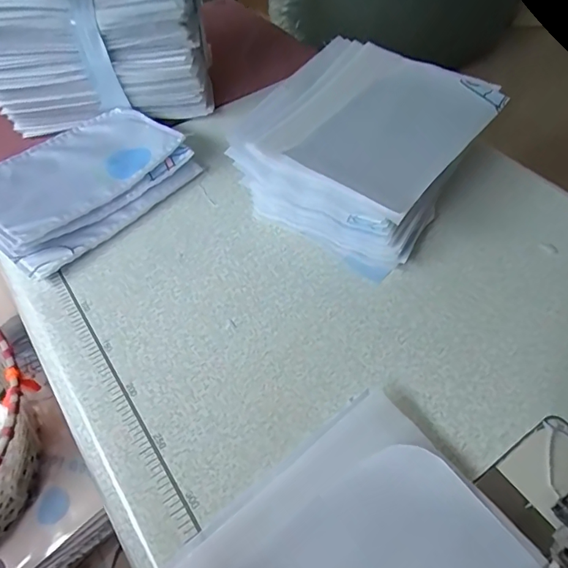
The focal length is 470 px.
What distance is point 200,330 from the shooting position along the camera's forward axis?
404 mm

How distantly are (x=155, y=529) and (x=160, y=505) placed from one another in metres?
0.015

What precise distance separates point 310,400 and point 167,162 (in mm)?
300

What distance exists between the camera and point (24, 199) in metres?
0.474

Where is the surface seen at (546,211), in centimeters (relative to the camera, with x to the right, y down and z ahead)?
(26.5, -7.3, 47.6)

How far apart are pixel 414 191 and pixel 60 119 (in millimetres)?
428

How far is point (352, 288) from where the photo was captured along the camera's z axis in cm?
42.3

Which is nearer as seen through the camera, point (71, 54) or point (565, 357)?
point (565, 357)

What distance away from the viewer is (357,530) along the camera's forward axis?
29.7 cm

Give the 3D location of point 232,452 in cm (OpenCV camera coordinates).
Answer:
(-3.7, 12.2, 34.1)

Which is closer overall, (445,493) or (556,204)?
(445,493)

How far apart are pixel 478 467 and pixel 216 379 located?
203mm

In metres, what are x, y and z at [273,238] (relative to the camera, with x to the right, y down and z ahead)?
(-0.010, -0.045, 0.465)

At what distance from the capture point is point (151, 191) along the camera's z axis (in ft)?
1.632

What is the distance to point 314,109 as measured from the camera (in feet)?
1.558

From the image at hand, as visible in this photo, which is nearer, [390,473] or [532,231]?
[390,473]

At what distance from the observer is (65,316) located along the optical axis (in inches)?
16.53

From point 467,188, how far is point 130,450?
406mm

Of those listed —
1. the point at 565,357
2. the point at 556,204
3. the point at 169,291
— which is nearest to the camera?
the point at 565,357

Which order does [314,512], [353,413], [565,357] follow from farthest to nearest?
[565,357] → [353,413] → [314,512]

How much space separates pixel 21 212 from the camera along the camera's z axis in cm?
46.4

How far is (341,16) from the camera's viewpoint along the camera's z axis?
1866mm

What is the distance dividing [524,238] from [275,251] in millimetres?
241
